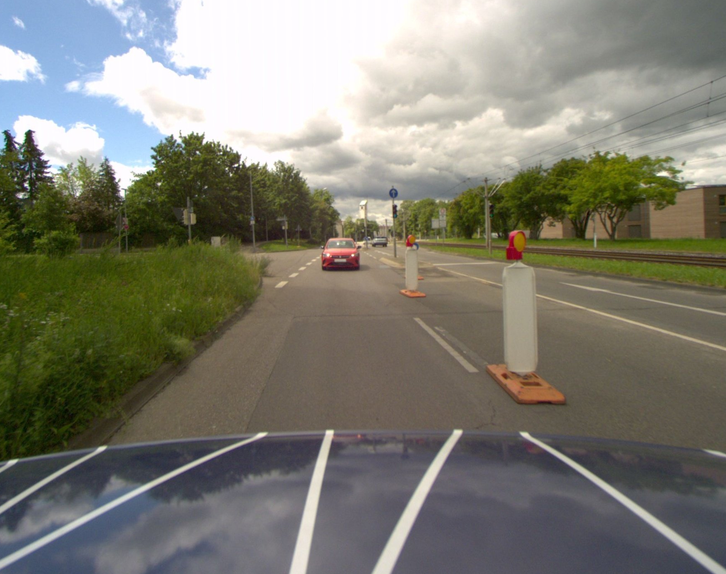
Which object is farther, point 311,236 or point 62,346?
point 311,236

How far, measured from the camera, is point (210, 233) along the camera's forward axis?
41.0m

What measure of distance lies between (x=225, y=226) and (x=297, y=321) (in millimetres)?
42207

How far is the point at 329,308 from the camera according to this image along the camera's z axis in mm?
8899

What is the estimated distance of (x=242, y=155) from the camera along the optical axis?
156 feet

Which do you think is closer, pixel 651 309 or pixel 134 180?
pixel 651 309

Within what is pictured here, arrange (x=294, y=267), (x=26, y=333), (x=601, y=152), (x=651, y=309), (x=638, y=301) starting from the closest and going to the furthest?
(x=26, y=333) < (x=651, y=309) < (x=638, y=301) < (x=294, y=267) < (x=601, y=152)

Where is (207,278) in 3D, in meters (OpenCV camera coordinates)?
(-3.76, -0.21, 8.82)

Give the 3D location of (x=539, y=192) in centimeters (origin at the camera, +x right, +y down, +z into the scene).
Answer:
(1780, -981, 3954)

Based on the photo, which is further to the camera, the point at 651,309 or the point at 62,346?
the point at 651,309

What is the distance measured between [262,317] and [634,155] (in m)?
36.0

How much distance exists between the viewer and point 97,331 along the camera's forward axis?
11.5 feet

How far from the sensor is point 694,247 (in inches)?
919

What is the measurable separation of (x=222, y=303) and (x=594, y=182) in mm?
34093

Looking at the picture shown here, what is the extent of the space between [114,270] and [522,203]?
43.3m

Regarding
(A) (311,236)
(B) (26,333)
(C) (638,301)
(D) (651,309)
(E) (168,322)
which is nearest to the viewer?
(B) (26,333)

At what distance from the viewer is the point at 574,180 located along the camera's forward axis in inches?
1314

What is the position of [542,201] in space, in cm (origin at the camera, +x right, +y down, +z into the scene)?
(1869, -918, 4097)

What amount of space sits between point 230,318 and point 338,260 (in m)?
10.5

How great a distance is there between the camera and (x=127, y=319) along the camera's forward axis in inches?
161

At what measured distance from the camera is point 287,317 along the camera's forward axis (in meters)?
7.92

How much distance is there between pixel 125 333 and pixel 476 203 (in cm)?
6208

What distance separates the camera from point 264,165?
68.8 metres
